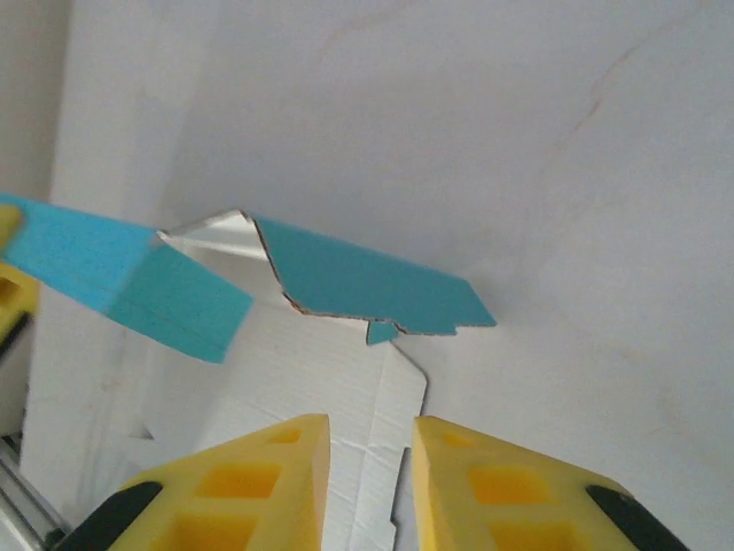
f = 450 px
When the spot at pixel x=585, y=55 and the spot at pixel x=82, y=240 are compared by distance to the camera, the closer is the spot at pixel x=82, y=240.
In the real scene, the spot at pixel x=585, y=55 and the spot at pixel x=29, y=152 are separated by 62.8 cm, point to point.
Of the spot at pixel x=672, y=249 and the spot at pixel x=149, y=122, the one sitting further away is the spot at pixel x=149, y=122.
The camera depth at the spot at pixel x=663, y=20 is 16.7 cm.
